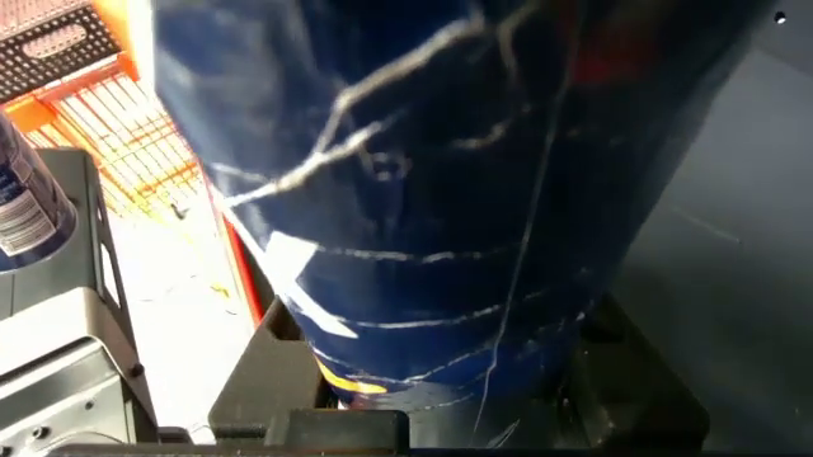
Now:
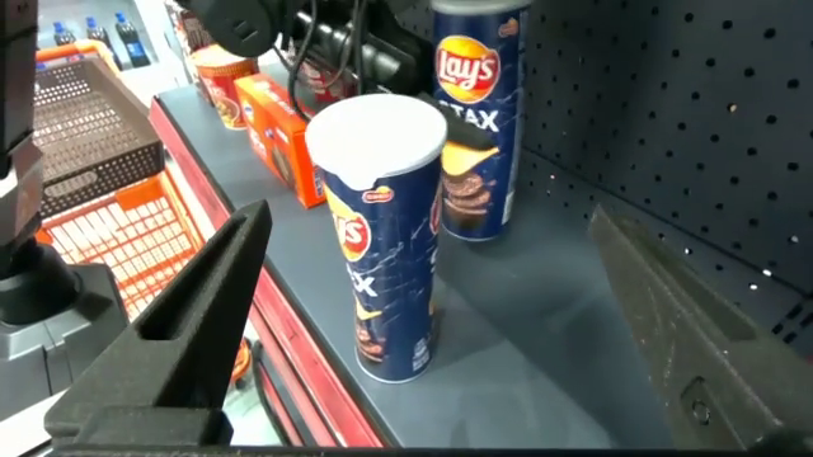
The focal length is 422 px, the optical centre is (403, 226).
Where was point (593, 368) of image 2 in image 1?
out of view
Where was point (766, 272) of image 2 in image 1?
out of view
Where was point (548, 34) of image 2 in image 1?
out of view
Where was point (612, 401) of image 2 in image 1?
out of view
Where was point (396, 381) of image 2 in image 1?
out of view
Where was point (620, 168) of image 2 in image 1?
out of view
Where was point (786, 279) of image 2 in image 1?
out of view
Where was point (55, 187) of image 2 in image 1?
[34, 44]
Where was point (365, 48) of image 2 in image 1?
out of view
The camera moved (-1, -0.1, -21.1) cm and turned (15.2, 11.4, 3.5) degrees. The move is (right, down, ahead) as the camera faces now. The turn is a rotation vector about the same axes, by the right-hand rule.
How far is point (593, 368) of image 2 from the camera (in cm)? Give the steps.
Match in image 1: out of view, so can't triangulate
Depth by eye ≈ 33.3 cm
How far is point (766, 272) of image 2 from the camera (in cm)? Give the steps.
Match in image 1: out of view, so can't triangulate
Depth by eye ≈ 33.5 cm
